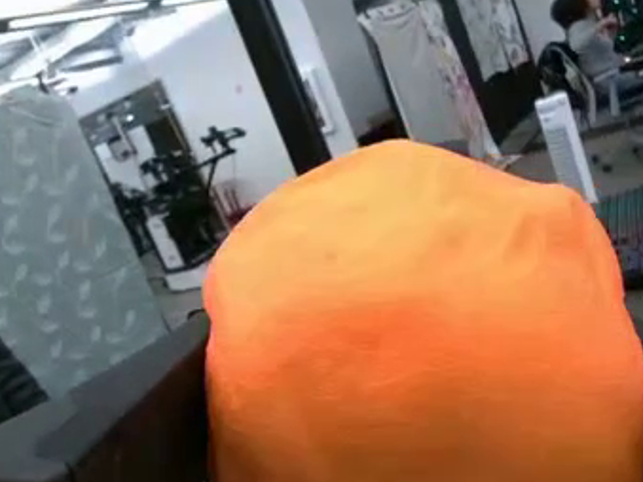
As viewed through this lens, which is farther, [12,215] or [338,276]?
[12,215]

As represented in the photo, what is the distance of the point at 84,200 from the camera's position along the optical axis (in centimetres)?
238.1

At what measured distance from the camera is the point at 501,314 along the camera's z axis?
79 mm

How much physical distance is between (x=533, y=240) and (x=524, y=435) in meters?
0.027

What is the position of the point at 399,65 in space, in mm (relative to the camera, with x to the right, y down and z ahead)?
(617, -1382, 4787)

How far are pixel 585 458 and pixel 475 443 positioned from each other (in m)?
0.015

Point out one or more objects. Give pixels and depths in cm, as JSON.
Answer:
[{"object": "orange fruit", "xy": [423, 380], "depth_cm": 7.7}]

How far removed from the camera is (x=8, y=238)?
7.026ft

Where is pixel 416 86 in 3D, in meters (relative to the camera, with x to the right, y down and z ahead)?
(0.762, -1.234, 4.848)

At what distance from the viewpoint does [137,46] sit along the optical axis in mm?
5078

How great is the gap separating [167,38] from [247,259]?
211.23 inches

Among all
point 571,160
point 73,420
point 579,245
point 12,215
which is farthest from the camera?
point 571,160

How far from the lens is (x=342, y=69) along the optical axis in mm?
5343

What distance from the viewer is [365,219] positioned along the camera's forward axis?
88 mm

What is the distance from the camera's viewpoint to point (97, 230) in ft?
7.892

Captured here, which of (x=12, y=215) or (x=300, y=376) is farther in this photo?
(x=12, y=215)

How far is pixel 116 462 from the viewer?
6.6 centimetres

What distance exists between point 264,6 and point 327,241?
560 millimetres
